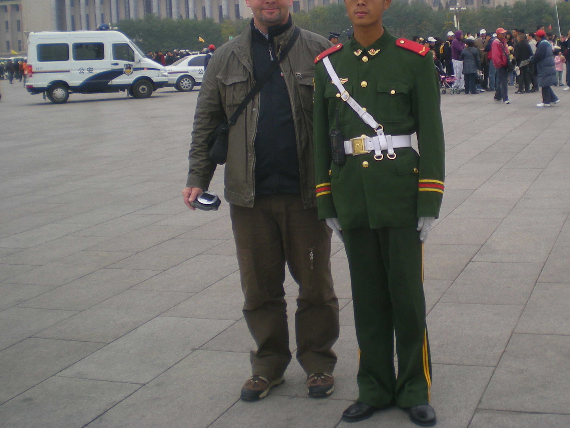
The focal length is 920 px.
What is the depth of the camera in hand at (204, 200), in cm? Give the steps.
Opposite edges: (191, 203), (220, 203)
Physical size ≈ 12.1 cm
Apparent size = 220 - 191 = 29 px
Depth = focal length * physical size / apparent size = 920 * 12.1 / 29 = 383.9 cm
